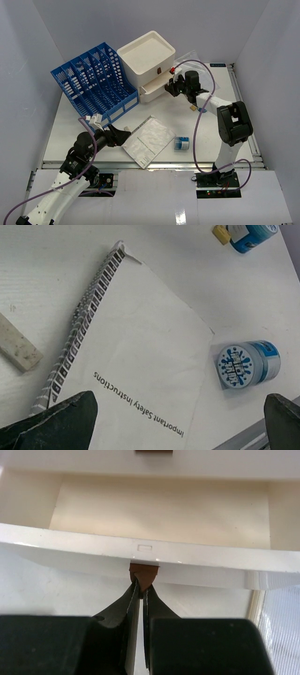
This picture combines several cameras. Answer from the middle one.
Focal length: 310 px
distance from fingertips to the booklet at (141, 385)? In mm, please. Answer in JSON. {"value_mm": 188}
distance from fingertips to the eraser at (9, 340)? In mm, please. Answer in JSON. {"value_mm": 181}
